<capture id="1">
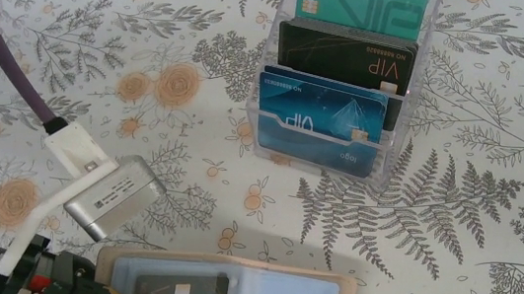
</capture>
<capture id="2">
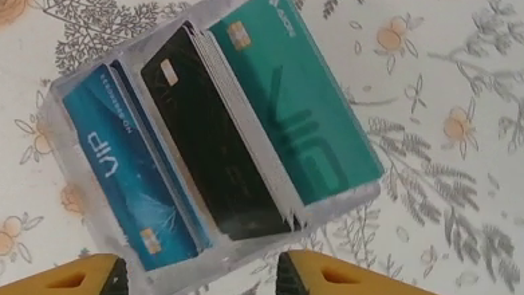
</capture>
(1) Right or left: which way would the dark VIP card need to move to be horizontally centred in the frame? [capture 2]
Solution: right
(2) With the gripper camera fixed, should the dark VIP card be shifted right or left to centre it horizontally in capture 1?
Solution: left
